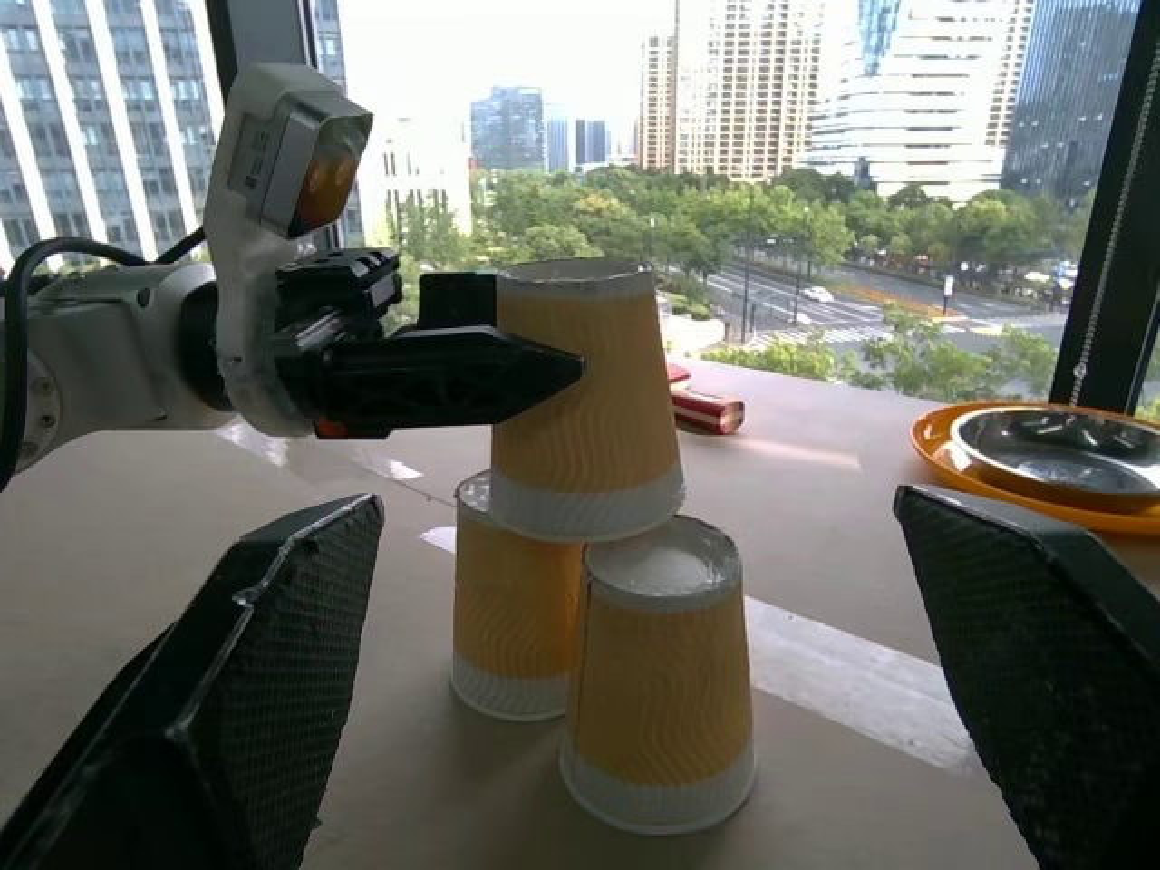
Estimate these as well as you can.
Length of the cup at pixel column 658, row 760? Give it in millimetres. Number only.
100

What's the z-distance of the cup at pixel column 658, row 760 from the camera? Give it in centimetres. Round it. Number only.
24

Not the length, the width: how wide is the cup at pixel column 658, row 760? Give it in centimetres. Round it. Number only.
6

